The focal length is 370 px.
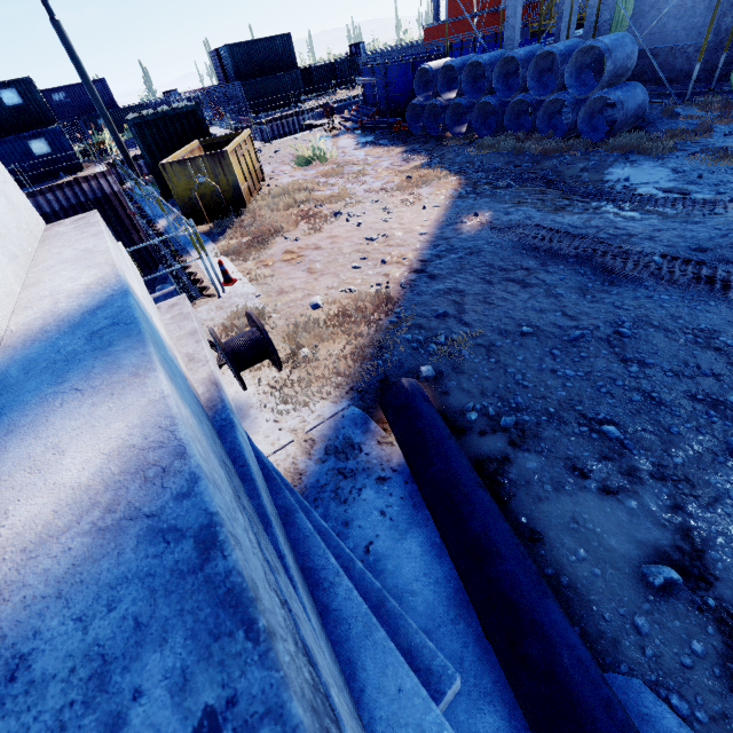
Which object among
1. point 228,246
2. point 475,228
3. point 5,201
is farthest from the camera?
point 228,246

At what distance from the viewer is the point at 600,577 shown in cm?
254

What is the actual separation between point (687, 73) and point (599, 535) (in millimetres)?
15915

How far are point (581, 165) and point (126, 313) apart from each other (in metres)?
11.2

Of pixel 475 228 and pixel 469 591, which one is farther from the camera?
pixel 475 228

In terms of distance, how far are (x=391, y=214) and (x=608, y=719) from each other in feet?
29.1

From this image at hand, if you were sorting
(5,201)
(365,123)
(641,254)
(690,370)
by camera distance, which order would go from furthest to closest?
1. (365,123)
2. (641,254)
3. (690,370)
4. (5,201)

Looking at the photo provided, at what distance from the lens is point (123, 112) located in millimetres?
38281

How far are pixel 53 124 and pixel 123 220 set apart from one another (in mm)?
7565

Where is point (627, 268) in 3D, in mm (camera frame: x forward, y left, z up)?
(5207, -3702, 1391)

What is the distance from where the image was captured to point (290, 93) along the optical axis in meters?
33.7

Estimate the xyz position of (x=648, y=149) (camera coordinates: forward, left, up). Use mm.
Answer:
(8688, -6692, 5145)

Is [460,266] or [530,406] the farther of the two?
[460,266]

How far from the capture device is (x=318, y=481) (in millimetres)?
3529

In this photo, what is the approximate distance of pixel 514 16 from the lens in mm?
14578

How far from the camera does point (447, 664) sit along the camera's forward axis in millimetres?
1665

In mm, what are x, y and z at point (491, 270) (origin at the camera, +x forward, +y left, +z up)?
(6074, -2079, 1585)

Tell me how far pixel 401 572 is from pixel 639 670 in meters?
1.51

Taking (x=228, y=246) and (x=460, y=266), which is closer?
(x=460, y=266)

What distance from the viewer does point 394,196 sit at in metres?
9.85

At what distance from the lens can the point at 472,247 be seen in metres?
6.62

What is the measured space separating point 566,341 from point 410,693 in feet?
13.3

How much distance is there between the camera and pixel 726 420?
10.6 feet
